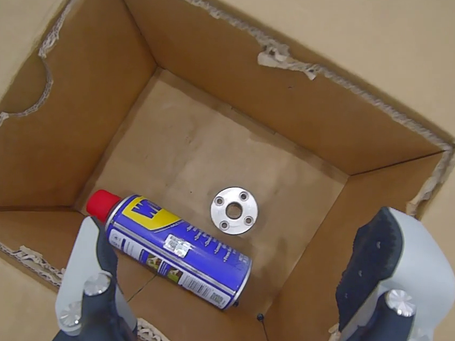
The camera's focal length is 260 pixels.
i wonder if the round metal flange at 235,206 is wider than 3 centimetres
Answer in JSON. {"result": true}
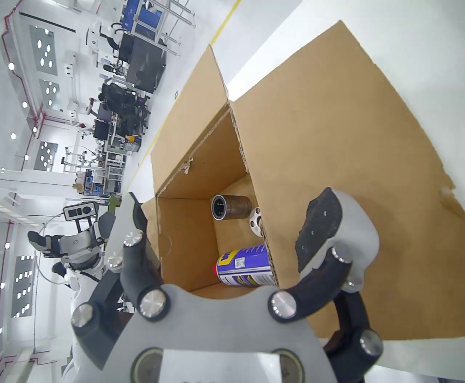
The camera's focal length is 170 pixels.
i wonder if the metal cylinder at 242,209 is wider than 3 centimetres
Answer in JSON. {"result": true}
